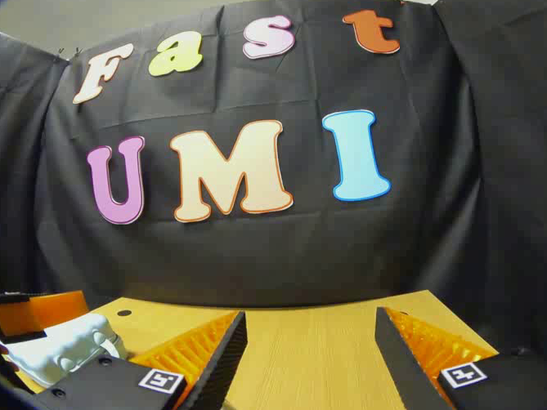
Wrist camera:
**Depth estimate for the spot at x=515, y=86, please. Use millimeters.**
447 mm

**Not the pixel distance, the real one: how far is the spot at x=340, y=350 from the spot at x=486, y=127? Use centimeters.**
87.0 cm

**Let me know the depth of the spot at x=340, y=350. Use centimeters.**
48.9 cm

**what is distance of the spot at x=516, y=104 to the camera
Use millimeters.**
465 mm

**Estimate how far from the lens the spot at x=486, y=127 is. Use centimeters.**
61.4 cm

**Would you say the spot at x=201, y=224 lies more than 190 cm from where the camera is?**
nope

